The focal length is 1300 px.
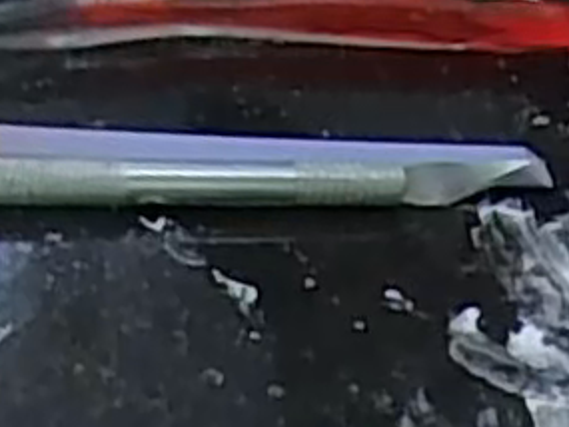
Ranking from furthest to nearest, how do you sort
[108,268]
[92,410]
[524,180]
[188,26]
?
[188,26] → [524,180] → [108,268] → [92,410]

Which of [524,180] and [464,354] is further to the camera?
[524,180]

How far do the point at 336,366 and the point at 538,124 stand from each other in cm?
8.3

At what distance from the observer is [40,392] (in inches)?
7.36

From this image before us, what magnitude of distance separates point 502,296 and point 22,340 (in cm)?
7.8

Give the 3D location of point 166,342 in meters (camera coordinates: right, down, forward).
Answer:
(-0.018, 0.020, 0.199)

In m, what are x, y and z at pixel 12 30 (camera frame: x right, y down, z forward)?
(-0.053, -0.036, 0.251)

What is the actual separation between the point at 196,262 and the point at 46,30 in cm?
6.7

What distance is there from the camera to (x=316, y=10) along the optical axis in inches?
10.48

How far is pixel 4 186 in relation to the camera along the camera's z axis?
21.6 cm

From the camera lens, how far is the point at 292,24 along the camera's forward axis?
26.6 centimetres

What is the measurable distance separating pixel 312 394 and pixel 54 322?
4.1cm

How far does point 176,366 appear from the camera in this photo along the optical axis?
19.5cm

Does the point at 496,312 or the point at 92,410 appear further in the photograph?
the point at 496,312

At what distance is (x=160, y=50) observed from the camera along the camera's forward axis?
26.3cm

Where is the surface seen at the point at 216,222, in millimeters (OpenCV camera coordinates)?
(-12, 2, 223)

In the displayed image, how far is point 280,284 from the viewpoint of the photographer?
211mm

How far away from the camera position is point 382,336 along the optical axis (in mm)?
208

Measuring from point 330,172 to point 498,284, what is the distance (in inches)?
1.35

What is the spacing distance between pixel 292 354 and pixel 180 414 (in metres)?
0.022

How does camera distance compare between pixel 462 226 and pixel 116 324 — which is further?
pixel 462 226

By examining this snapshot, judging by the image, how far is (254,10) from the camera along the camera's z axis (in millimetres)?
264

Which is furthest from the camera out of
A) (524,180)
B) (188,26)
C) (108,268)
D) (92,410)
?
(188,26)
